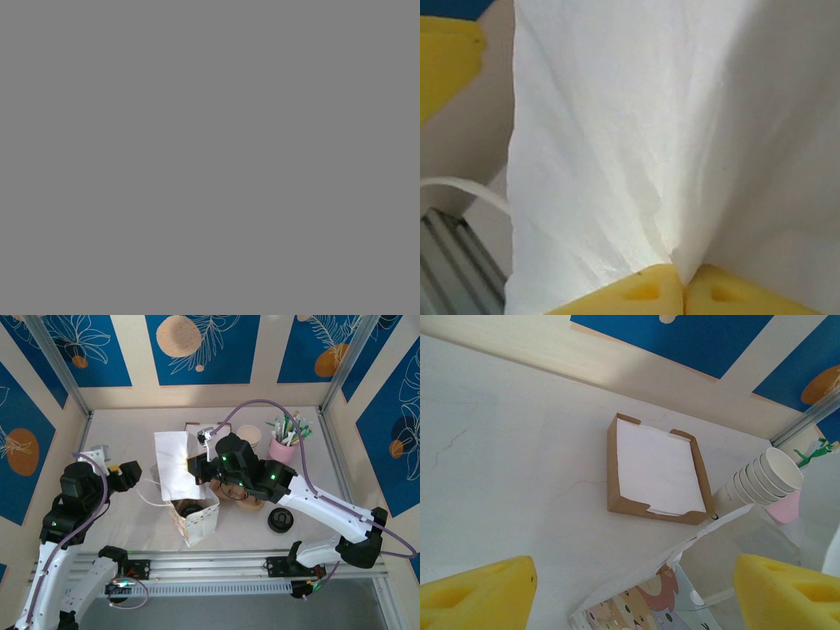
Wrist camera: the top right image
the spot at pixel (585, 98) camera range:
11.5 centimeters
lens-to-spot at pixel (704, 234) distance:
8.9 centimeters
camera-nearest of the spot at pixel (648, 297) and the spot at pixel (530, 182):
The spot at pixel (648, 297)
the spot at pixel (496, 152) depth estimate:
74.0 centimeters
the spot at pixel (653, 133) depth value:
9.7 centimeters
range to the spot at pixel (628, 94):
10.2 centimeters
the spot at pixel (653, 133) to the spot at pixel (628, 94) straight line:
1.1 centimeters
